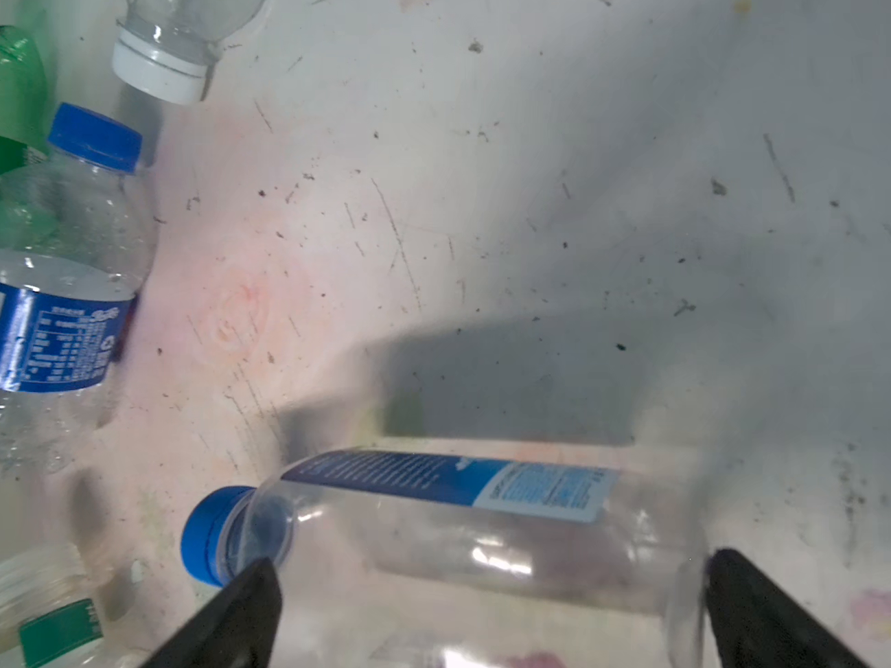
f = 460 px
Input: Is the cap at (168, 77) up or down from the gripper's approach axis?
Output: up
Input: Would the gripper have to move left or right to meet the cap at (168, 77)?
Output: left
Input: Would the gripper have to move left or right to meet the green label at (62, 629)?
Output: left
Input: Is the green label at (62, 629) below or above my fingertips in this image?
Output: below
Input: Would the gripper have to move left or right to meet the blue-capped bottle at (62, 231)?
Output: left
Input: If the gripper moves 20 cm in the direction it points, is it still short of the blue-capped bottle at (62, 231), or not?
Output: nope
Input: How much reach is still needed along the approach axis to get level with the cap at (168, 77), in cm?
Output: 15.2 cm
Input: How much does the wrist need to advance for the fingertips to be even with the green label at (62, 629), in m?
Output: 0.067 m
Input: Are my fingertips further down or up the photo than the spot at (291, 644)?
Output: up
